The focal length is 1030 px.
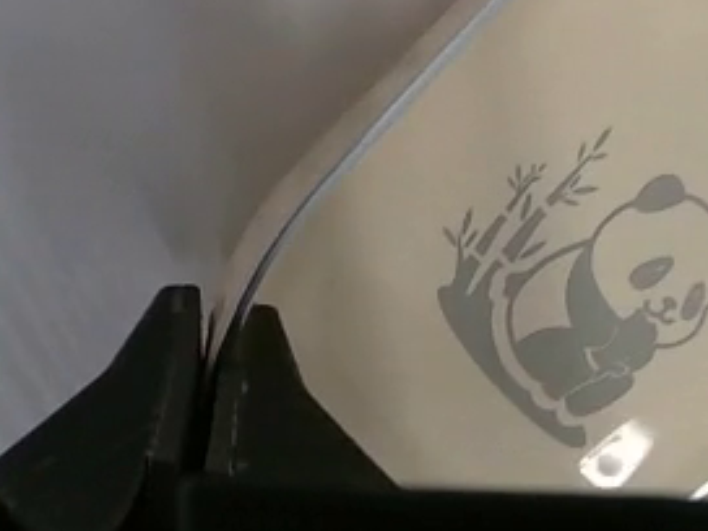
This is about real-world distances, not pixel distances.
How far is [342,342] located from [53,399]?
48 mm

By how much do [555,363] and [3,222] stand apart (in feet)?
0.320

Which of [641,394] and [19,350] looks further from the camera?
[641,394]

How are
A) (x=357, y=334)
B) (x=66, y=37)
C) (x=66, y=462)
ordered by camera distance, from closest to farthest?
(x=66, y=462), (x=66, y=37), (x=357, y=334)

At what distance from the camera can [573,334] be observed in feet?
0.602

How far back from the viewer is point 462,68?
0.506 feet

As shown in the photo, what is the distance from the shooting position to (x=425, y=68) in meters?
0.152

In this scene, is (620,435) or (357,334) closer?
(357,334)

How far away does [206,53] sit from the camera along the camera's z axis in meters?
0.145

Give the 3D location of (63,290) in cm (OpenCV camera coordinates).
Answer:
(-4.5, 0.4, 15.5)

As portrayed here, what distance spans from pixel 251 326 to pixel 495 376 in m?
0.068

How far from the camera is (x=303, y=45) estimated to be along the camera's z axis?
149 millimetres

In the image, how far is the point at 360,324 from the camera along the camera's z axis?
0.169 m

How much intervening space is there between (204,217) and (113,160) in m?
0.017

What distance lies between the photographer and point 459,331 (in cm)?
17.6

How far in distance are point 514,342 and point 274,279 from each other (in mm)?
46

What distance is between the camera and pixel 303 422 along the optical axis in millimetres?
96

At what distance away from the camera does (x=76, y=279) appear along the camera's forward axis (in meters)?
0.154

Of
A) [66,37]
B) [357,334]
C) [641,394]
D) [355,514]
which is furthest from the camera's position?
[641,394]

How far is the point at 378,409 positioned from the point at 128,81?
0.233ft

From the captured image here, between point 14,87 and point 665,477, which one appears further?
point 665,477

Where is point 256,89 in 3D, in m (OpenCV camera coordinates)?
(-0.015, -0.026, 0.150)

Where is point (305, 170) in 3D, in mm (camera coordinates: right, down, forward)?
(-7, -14, 155)
